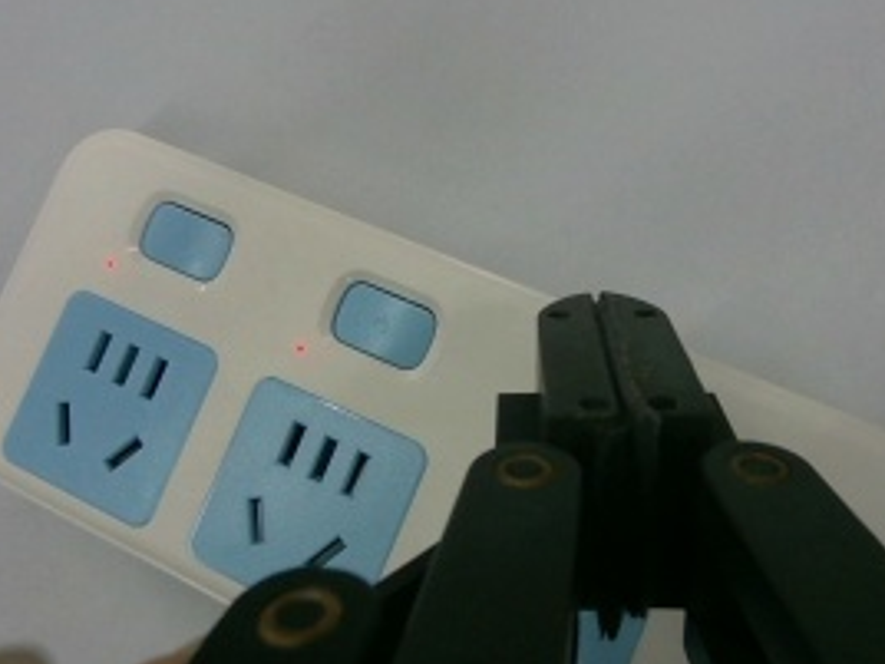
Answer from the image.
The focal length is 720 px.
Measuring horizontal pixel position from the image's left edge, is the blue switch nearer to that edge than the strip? no
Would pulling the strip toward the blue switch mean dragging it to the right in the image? yes
